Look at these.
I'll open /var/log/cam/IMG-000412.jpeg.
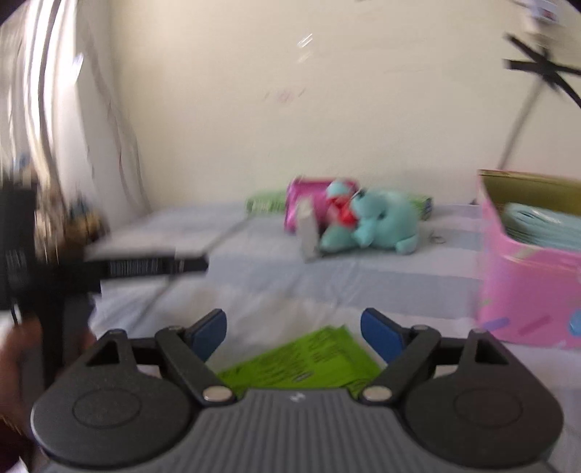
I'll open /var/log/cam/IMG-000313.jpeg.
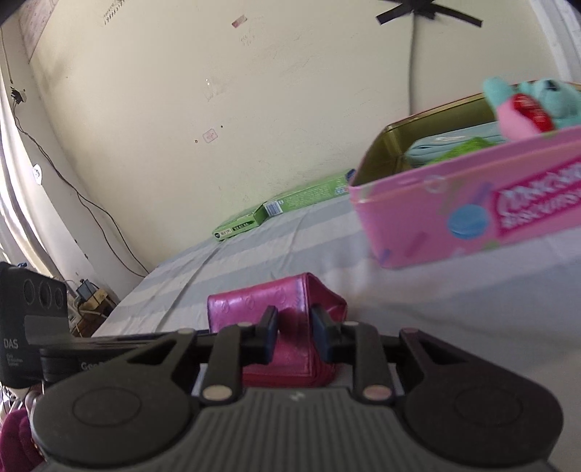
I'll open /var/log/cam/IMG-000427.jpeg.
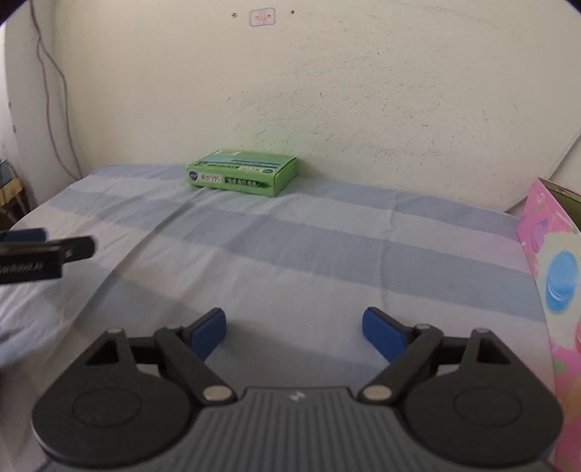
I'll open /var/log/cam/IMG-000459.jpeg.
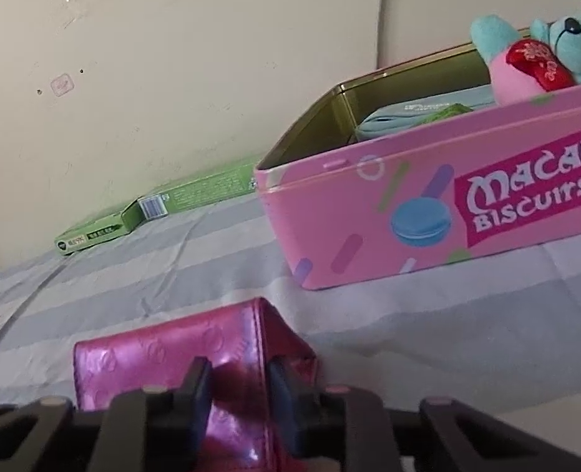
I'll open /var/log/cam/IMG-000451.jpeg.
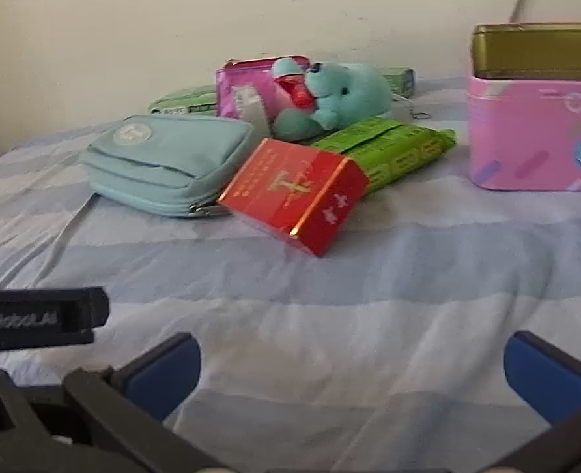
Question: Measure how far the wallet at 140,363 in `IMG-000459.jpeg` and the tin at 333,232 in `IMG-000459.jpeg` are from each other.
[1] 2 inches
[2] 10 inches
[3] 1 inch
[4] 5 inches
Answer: [4] 5 inches

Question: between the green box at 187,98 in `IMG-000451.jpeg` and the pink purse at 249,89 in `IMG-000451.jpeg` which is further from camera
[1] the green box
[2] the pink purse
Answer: [1] the green box

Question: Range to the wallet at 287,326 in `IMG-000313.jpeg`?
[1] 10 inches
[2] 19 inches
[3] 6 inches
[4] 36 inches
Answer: [3] 6 inches

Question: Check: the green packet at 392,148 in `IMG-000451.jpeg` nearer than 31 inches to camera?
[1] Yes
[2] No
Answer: [1] Yes

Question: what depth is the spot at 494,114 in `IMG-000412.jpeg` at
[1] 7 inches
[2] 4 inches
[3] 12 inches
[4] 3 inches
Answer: [3] 12 inches

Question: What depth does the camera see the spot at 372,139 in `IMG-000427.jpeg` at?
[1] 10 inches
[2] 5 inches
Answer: [1] 10 inches

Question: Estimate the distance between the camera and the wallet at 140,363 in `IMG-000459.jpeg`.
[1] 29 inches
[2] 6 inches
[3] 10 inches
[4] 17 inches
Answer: [2] 6 inches

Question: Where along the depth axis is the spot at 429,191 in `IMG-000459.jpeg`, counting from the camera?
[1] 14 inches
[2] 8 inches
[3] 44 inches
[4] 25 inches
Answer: [2] 8 inches

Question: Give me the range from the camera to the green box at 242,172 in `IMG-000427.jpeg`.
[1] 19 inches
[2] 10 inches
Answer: [2] 10 inches

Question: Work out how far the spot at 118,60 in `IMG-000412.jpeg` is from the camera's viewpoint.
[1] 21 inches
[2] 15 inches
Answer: [1] 21 inches

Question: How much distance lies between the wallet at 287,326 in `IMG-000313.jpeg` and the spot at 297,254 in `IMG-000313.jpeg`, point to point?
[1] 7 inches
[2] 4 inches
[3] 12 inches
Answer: [1] 7 inches

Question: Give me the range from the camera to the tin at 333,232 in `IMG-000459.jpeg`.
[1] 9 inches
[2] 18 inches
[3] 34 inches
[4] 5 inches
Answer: [1] 9 inches

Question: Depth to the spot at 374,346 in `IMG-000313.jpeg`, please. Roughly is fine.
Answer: 3 inches

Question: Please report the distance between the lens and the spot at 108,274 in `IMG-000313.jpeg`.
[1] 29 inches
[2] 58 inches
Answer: [1] 29 inches

